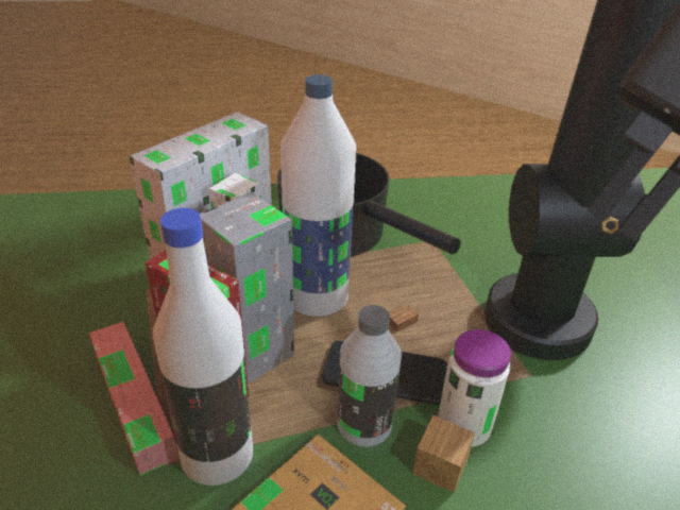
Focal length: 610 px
[INFO] the box seen at (259, 273) vs the block seen at (403, 318) nearer: the box
[INFO] depth at the bottle seen at (368, 379): 59.6 cm
[INFO] depth of the point at (504, 360): 59.6 cm
